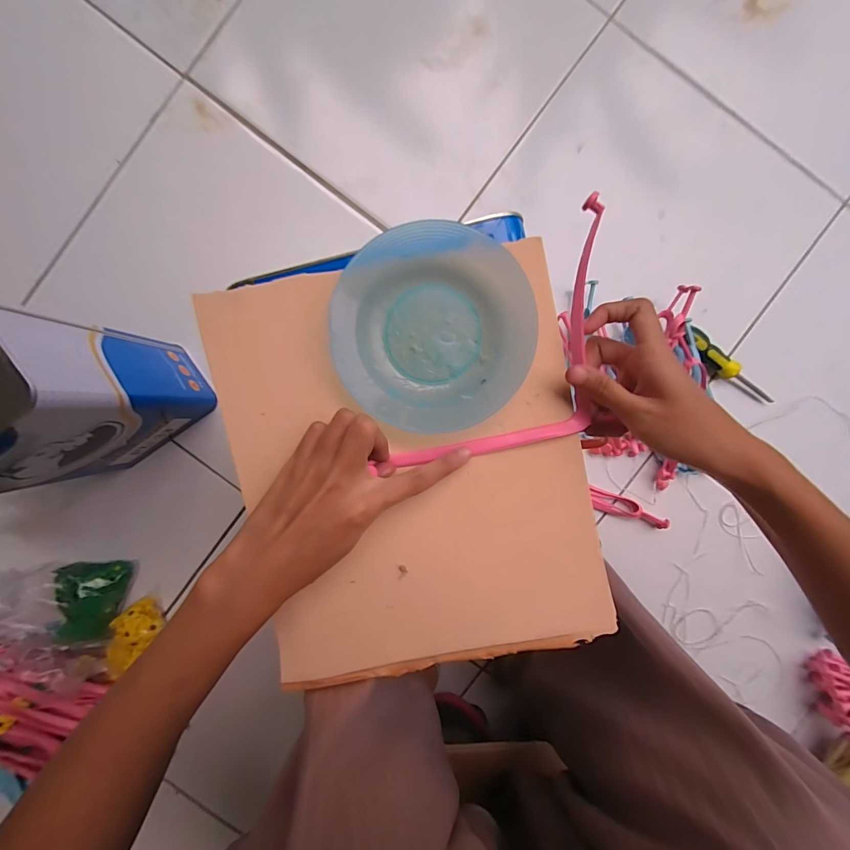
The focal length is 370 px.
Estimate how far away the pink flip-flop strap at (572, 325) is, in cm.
25.6
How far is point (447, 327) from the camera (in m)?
0.236
